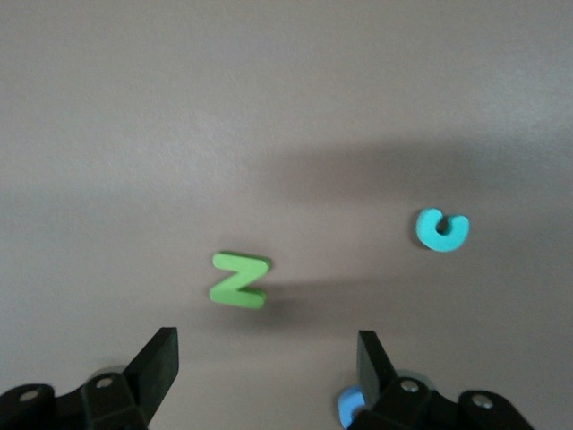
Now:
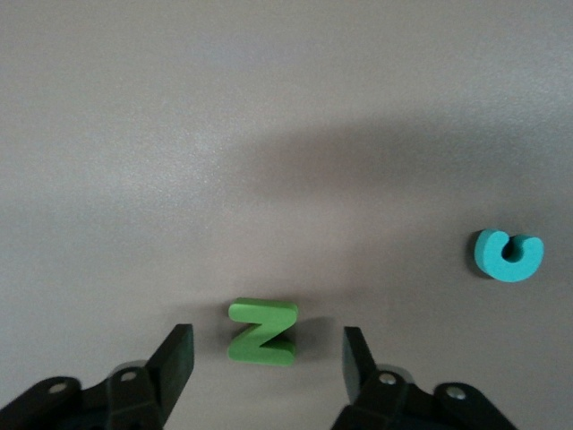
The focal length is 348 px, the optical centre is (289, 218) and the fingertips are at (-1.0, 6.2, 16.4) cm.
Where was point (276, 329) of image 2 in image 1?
[250, 276]
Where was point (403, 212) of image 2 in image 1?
[362, 194]
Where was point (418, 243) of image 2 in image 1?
[371, 216]
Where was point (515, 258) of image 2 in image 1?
[446, 232]
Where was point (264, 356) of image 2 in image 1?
[240, 298]
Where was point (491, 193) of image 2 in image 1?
[432, 179]
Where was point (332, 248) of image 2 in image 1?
[302, 219]
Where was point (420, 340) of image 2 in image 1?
[369, 297]
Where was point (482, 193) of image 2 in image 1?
[425, 178]
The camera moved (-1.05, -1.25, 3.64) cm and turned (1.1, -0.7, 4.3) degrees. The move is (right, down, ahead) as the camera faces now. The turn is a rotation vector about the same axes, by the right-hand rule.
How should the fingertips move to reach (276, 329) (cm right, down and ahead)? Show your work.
In image 1: (250, 276)
Lens distortion: small
Corrected for the turn = (250, 276) rotated by (-1.1, 0.7, -4.3) degrees = (259, 285)
Disparity in y = 285 - 329 = -44 px
Pixels from centre = 285 - 218 = 67 px
Depth = (focal length * move down - pixels from centre * move ahead) / disparity = (348 * (-1.25) - 67 * 3.64) / (-44) = (-435 - 243.88) / (-44) = -678.88 / (-44) = 15.4 cm
Right of the camera = (x - centre x) * depth / focal length = (276 - 289) * 15.4 / 348 = -0.6 cm
Down from the camera = (y - centre y) * depth / focal length = (329 - 218) * 15.4 / 348 = 4.9 cm
From the fingertips = (right, down, depth) - fingertips = (-0.6, 4.9, 15.4) - (-1.0, 6.2, 16.4) = (0.4, -1.3, -1.0) cm
Would closing now pinch that exact spot? maybe
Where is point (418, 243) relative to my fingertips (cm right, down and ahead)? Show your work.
In image 1: (371, 216)
Lens distortion: small
Corrected for the turn = (371, 216) rotated by (-1.1, 0.7, -4.3) degrees = (375, 216)
Disparity in x = 375 - 418 = -43 px
Pixels from centre = 375 - 289 = 86 px
Depth = (focal length * move right - pixels from centre * move ahead) / disparity = (348 * (-1.05) - 86 * 3.64) / (-43) = (-365.4 - 313.04) / (-43) = -678.44 / (-43) = 15.8 cm
Right of the camera = (x - centre x) * depth / focal length = (418 - 289) * 15.8 / 348 = 5.9 cm
Down from the camera = (y - centre y) * depth / focal length = (243 - 218) * 15.8 / 348 = 1.1 cm
From the fingertips = (right, down, depth) - fingertips = (5.9, 1.1, 15.8) - (-1.0, 6.2, 16.4) = (6.9, -5.1, -0.6) cm
Would closing now pinch that exact spot? no
